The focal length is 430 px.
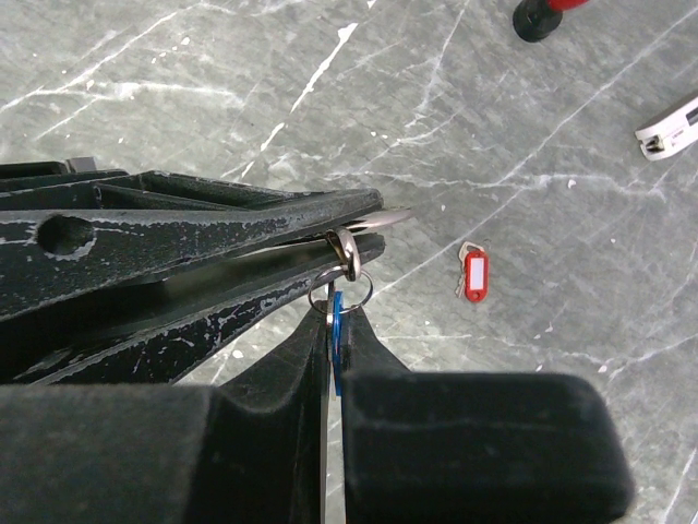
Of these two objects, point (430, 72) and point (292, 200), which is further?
point (430, 72)

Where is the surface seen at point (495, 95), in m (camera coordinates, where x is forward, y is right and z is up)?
(0.410, 0.133, 0.157)

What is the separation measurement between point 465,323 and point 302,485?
361 mm

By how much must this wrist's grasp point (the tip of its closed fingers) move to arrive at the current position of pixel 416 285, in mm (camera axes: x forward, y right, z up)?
(248, 58, -8)

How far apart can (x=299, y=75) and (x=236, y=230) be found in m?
0.310

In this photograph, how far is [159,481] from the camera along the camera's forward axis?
3.0 centimetres

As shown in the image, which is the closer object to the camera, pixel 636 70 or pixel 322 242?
pixel 322 242

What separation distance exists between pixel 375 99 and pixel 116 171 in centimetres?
29.0

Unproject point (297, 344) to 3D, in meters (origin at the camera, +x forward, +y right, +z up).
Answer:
(0.102, -0.014, -0.020)

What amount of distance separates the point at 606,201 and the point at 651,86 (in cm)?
13.3

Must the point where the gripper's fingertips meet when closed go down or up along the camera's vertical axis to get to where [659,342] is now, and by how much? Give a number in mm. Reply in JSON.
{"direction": "down", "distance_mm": 73}

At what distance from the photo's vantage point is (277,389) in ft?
0.249

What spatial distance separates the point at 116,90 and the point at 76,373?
33.2cm

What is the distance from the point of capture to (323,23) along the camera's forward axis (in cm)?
37.4

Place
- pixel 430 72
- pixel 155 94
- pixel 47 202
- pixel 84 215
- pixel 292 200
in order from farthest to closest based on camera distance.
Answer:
pixel 430 72
pixel 155 94
pixel 292 200
pixel 47 202
pixel 84 215

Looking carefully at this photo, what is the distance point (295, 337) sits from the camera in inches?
4.24

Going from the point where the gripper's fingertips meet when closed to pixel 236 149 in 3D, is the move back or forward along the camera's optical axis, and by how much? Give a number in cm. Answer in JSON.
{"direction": "forward", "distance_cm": 21.2}

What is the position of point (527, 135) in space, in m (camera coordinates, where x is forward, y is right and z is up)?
(0.418, 0.167, 0.120)

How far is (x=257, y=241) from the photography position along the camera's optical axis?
0.106 m

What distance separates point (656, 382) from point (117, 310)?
0.532m

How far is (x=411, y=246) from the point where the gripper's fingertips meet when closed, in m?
0.254

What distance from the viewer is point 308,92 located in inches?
14.68

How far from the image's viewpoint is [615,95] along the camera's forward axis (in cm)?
43.8

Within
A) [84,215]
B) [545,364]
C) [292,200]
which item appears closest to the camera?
[84,215]

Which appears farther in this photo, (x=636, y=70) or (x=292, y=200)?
(x=636, y=70)

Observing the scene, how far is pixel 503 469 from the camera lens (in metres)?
0.030

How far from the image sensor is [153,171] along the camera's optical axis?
14.0 cm
